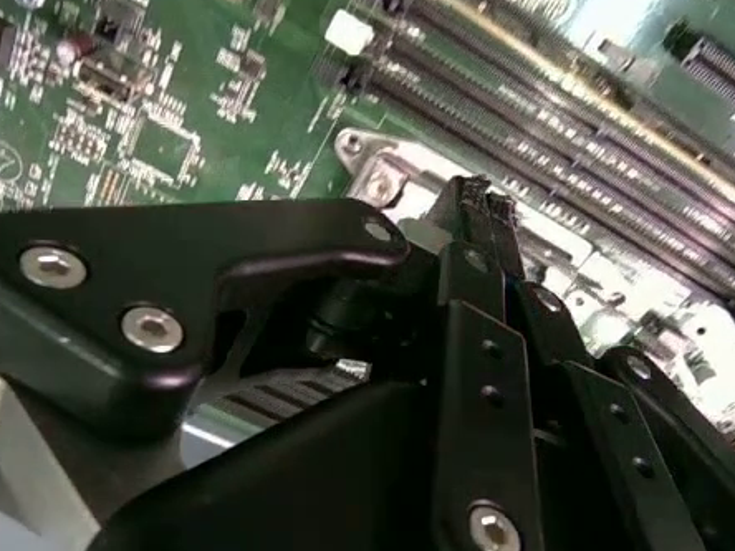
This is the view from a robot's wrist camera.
Say the depth of pixel (111, 93). Measure in centimeters.
The camera is 17.0 centimeters from pixel (111, 93).
Could you tell me how far apart pixel (417, 156) and pixel (318, 230) really are? Measure in centimeters.
It comes to 8.0 centimeters.
what depth is pixel (426, 376) at
Measure in centimeters.
Pixel (426, 376) sits about 9.4 centimeters away.
Compute the depth of pixel (318, 230) in camera coordinates. Measure in centimeters.
It's 10.9 centimeters away.
